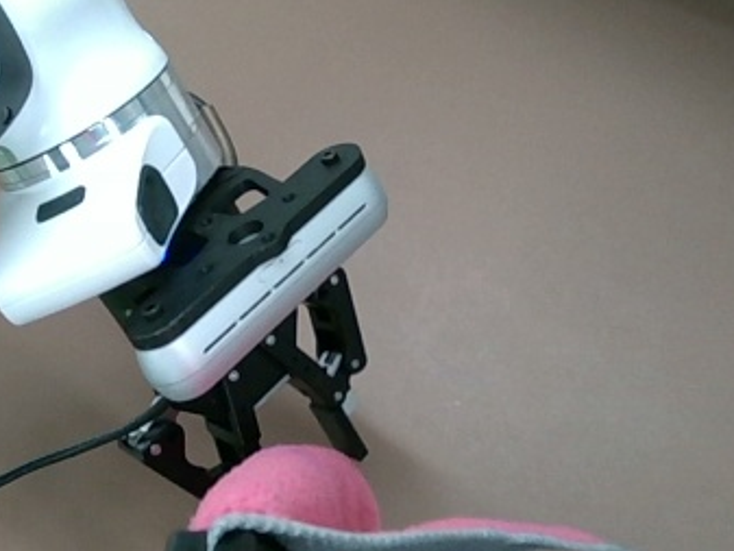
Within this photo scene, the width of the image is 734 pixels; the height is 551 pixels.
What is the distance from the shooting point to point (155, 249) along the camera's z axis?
1.040 feet

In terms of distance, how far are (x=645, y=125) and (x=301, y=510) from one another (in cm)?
54.3

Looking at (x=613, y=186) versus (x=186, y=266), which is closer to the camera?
(x=186, y=266)

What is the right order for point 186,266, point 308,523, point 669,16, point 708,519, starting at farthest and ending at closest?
point 669,16 → point 708,519 → point 186,266 → point 308,523

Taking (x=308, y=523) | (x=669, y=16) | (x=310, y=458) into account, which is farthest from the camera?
(x=669, y=16)

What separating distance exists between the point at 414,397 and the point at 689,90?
309 millimetres

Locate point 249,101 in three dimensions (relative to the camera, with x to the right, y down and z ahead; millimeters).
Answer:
(-100, -147, 707)

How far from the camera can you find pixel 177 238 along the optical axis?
1.157 feet

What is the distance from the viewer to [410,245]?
2.136 ft

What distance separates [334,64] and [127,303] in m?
0.42

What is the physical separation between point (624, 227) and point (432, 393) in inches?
7.23

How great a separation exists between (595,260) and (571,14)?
206mm

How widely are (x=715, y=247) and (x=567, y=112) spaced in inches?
5.77

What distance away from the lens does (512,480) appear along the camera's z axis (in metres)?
0.59

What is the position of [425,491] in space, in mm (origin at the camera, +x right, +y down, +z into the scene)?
(40, 151, 596)

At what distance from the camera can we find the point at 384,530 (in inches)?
23.31

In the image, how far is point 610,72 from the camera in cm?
67.2

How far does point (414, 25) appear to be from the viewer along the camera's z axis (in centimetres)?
70.8

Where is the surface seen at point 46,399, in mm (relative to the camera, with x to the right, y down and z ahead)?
(-257, 100, 651)

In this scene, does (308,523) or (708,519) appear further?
(708,519)

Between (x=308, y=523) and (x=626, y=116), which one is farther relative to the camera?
(x=626, y=116)

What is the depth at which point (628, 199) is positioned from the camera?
64.0 centimetres

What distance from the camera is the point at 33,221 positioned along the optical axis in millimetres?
324
